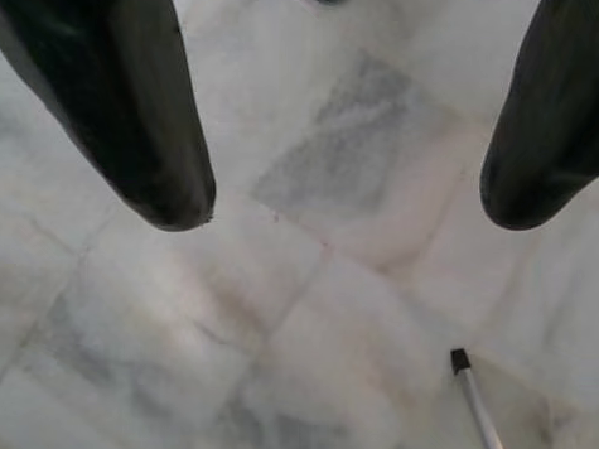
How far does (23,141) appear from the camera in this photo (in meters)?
0.707

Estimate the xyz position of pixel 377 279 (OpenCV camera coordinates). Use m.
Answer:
(0.116, 0.081, 0.732)

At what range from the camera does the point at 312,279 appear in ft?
2.407

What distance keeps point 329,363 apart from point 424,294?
0.589 feet

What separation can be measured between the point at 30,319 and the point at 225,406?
0.311 meters

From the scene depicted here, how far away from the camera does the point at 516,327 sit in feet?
2.466

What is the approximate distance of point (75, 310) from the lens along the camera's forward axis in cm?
74.6

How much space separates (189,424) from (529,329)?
0.554 meters

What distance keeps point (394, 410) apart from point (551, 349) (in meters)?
0.272

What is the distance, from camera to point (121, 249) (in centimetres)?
72.7

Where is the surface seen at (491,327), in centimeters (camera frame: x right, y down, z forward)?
(29.8, 16.0, 75.0)

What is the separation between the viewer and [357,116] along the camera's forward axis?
0.692 meters

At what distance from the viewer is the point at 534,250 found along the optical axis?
28.88 inches

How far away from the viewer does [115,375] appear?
2.515ft

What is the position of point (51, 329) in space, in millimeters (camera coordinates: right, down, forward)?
(-363, 155, 753)

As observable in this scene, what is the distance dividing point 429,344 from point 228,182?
387 mm

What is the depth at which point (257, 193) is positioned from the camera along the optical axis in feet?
2.339

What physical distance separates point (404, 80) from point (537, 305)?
402 millimetres
